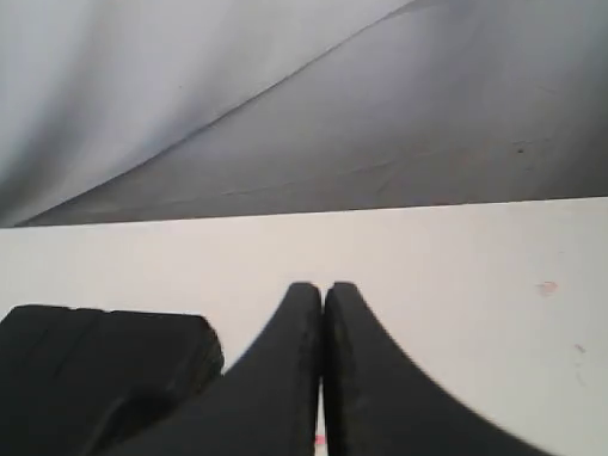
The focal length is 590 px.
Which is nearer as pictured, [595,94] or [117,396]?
[117,396]

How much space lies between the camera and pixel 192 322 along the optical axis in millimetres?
517

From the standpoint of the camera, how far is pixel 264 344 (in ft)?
0.30

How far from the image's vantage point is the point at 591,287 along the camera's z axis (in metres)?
0.53

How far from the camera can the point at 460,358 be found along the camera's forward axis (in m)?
0.50

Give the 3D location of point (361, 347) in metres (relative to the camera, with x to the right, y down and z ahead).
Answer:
(0.009, 0.018, 0.089)

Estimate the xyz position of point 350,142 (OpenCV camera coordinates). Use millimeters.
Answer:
(76, -140, 953)

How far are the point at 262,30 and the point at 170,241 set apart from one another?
346mm

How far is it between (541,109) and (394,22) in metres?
0.26

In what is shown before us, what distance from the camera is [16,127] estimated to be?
98.2cm

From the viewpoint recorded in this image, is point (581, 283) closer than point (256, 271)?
Yes

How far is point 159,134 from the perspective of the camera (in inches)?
38.78

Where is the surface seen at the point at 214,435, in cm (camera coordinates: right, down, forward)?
(-0.9, 2.2, 6.4)

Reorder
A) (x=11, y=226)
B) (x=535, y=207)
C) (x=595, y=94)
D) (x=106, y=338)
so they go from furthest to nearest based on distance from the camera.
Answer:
1. (x=11, y=226)
2. (x=595, y=94)
3. (x=535, y=207)
4. (x=106, y=338)

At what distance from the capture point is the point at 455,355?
19.82 inches

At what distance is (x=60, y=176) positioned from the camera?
3.491ft

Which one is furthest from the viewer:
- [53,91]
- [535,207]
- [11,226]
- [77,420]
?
[11,226]

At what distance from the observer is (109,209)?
1.12 meters

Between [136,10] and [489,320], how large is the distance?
652 millimetres

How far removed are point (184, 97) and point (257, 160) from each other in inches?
6.31

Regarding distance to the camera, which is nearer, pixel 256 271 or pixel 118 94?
pixel 256 271

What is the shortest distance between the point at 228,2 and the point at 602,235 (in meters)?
0.57

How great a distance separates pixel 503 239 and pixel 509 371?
0.536 feet
